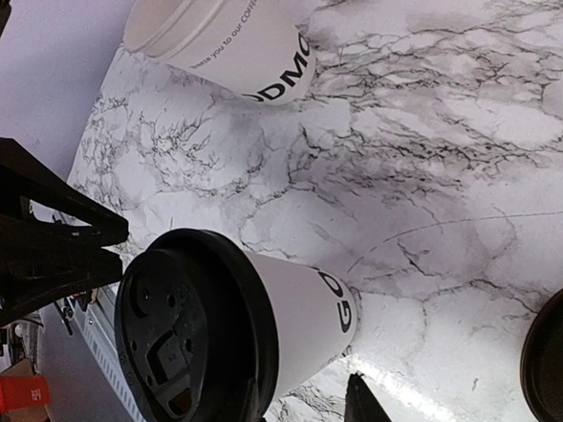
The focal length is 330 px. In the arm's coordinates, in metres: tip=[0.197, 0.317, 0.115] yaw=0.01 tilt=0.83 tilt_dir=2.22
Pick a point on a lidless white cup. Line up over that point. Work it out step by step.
Lidless white cup: pixel (219, 44)
Going straight down, the gripper lands at: (398, 340)
Error right in the image ≈ -0.060 m
Error up in the image ≈ 0.168 m
Image right, in the arm's axes = (cos(yaw), sin(yaw)) = (cos(0.01), sin(0.01)) = (1.000, 0.010)
Image up, in the arm's axes = (-sin(yaw), cos(yaw)) = (-0.010, 1.000)
Move = error right × image right + error up × image up = -0.060 × (1.000, 0.010) + 0.168 × (-0.010, 1.000) = (-0.062, 0.167) m
Target = tip + move = (0.197, 0.317) + (-0.062, 0.167) = (0.135, 0.484) m
Length of the move = √((-0.062)² + 0.167²) = 0.178 m
Lined up before moving (within 0.02 m)? 0.178 ≥ 0.02, so no
